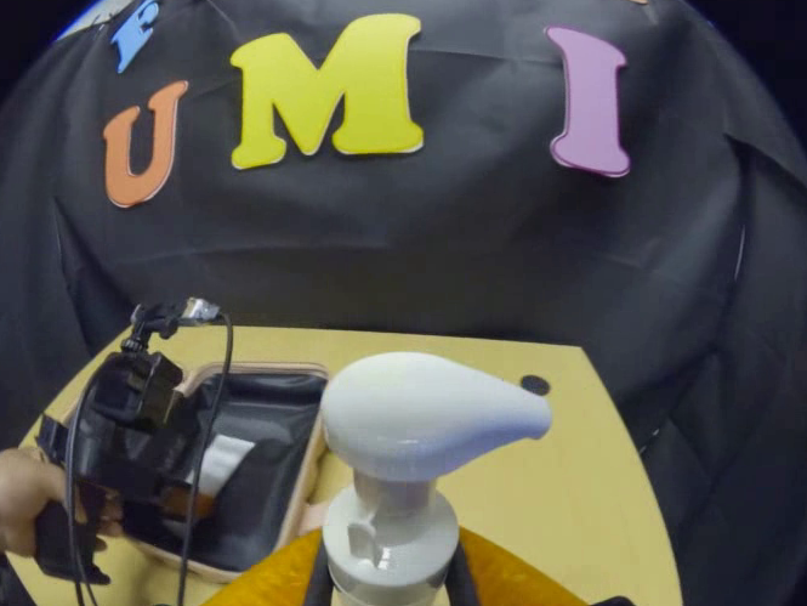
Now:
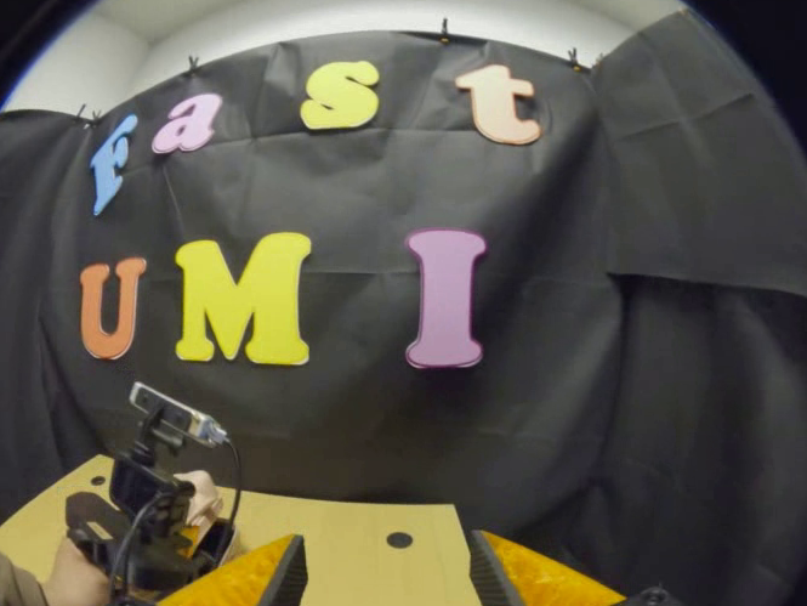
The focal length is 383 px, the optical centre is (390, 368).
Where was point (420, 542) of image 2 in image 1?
[557, 389]
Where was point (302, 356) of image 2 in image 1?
[413, 142]
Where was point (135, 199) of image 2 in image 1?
[169, 36]
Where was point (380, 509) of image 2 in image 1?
[503, 346]
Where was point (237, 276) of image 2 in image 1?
[318, 60]
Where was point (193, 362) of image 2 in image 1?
[256, 169]
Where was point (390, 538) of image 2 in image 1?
[523, 382]
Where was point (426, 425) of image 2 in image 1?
[560, 243]
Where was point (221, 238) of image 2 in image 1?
[293, 30]
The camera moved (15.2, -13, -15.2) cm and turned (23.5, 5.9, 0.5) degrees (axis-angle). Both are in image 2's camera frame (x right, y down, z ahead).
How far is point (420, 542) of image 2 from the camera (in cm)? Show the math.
In image 1: (557, 389)
Lens distortion: too large to triangulate
Depth by eye: about 72.2 cm
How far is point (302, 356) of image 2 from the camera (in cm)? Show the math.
In image 1: (413, 142)
Lens distortion: too large to triangulate
Depth by eye: about 78.7 cm
